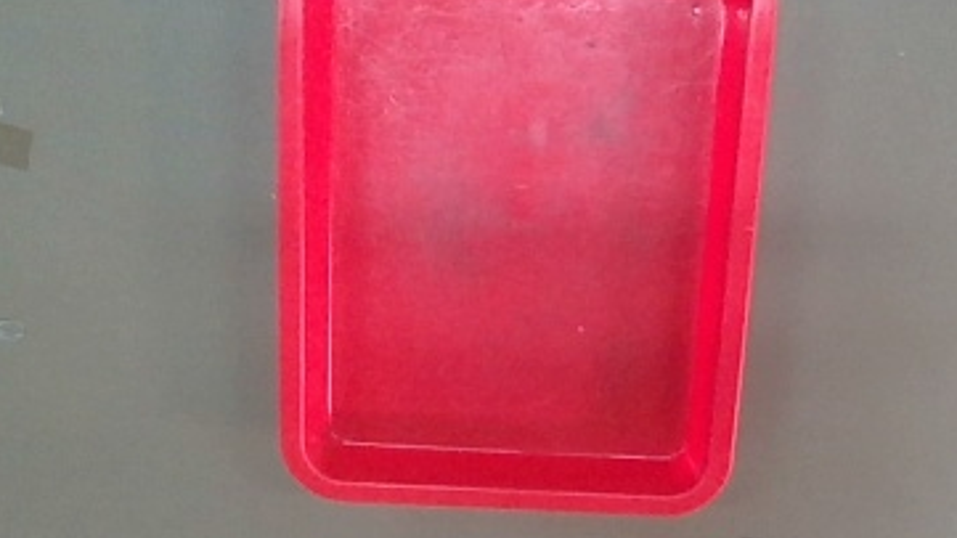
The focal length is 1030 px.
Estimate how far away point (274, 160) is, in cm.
58.8
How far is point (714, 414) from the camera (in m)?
0.602
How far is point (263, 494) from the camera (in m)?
0.631
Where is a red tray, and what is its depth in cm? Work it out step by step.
Position in the image: (526, 107)
Endpoints: (279, 204), (754, 225)
Span in the image = √((754 - 279)² + (225 - 204)²) = 475 px
True span ≈ 26.3 cm
Depth = focal length × true span / span in the image = 1030 × 26.3 / 475 = 57.0 cm
